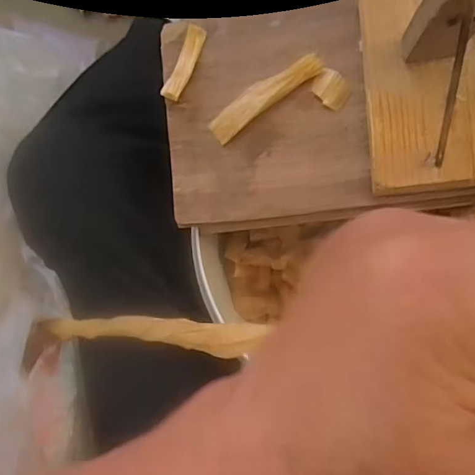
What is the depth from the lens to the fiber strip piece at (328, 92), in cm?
34.7
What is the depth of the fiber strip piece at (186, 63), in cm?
36.5
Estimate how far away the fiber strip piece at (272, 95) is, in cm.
35.3
